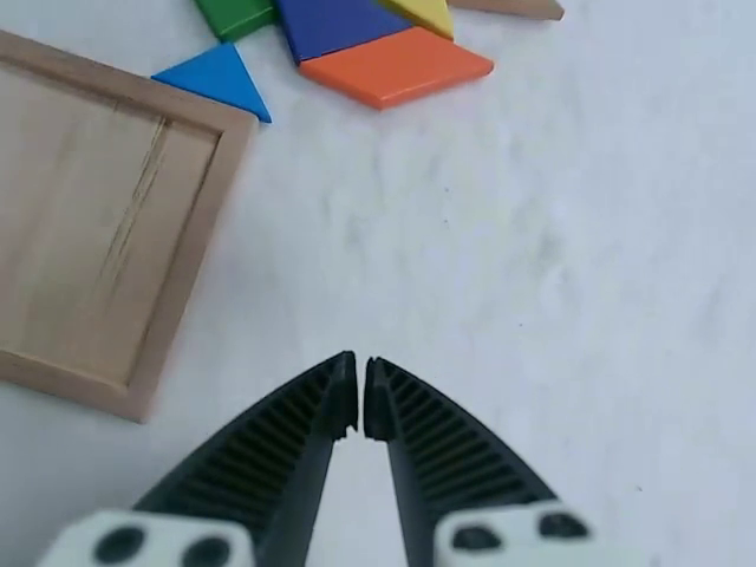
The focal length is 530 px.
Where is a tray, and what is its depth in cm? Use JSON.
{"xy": [190, 272], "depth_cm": 19.9}
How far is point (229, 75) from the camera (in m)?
0.20
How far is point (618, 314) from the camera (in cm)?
20.3
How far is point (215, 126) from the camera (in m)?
0.20
